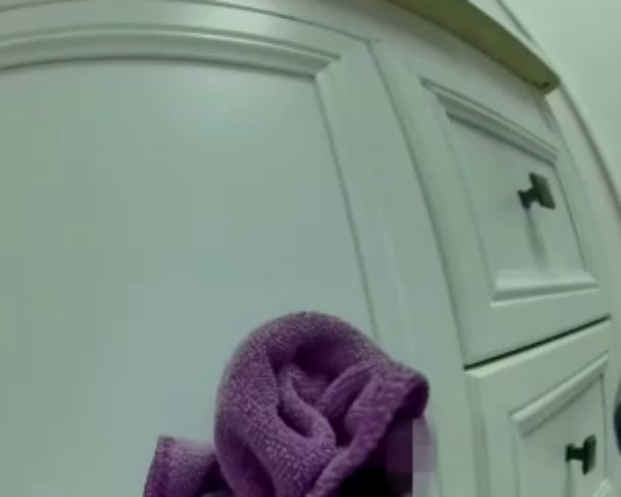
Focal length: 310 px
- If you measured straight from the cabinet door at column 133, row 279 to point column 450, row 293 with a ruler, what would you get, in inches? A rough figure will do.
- Between the cabinet door at column 133, row 279 and point column 450, row 293, the distance is 6 in.
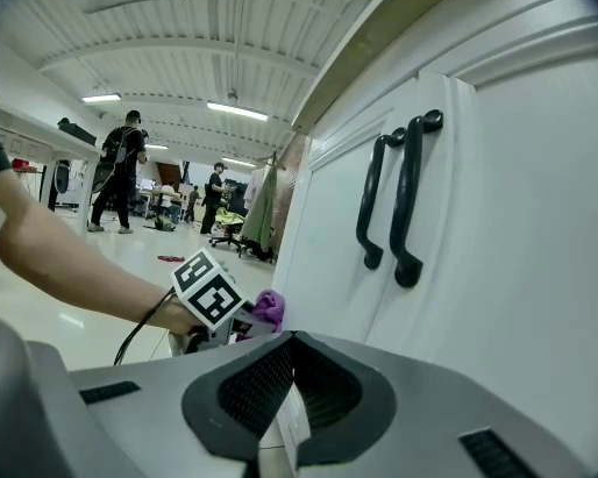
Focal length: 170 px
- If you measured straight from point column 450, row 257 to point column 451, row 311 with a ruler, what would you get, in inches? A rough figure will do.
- Between point column 450, row 257 and point column 451, row 311, the distance is 1 in.
